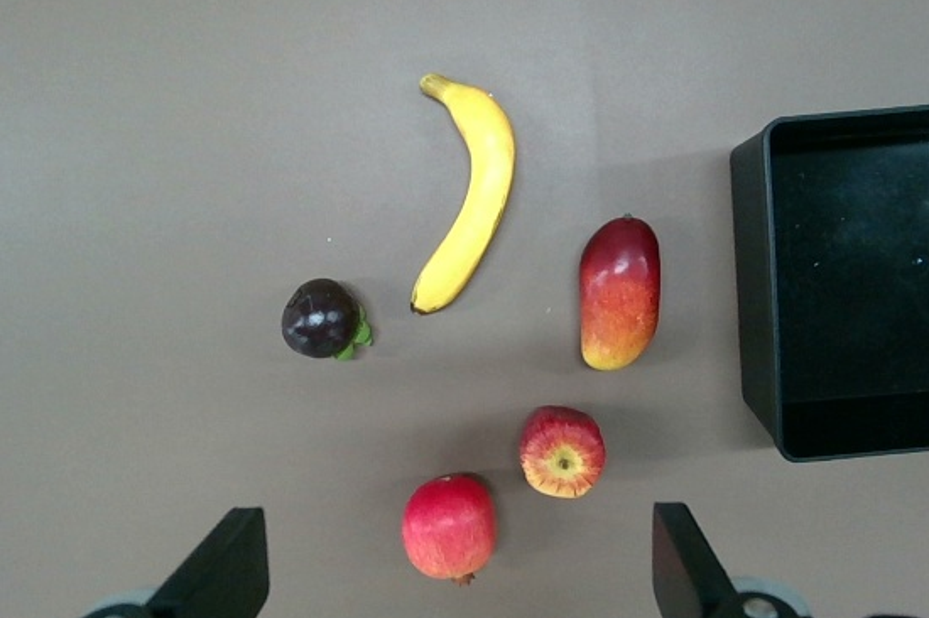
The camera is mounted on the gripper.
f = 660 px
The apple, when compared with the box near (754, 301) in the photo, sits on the left.
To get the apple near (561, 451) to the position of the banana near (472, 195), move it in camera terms 6.9 cm to the left, 19.6 cm up and 0.7 cm forward.
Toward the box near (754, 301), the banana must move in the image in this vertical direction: down.
